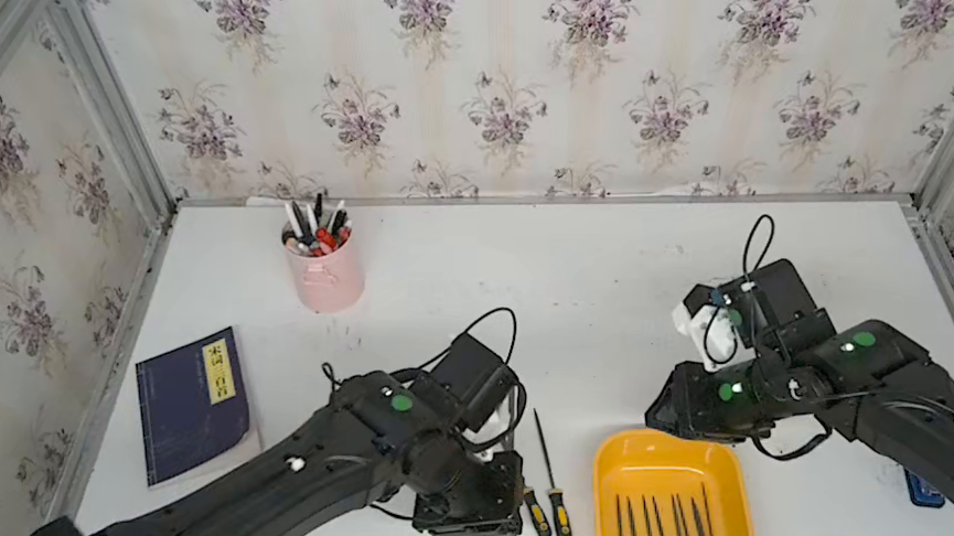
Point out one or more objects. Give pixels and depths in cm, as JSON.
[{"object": "pink pen cup", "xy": [332, 281], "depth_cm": 103.8}, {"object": "dark blue notebook", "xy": [192, 394], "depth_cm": 100.2}, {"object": "pens in cup", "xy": [312, 232], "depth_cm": 106.3}]
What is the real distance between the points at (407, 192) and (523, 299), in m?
0.274
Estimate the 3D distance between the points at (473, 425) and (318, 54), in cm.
62.8
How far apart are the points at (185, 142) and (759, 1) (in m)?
0.827
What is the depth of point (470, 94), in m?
1.134
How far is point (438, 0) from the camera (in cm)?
102.8
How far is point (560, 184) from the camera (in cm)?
125.4
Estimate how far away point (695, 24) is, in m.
1.061
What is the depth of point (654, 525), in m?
0.902
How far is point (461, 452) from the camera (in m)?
0.681
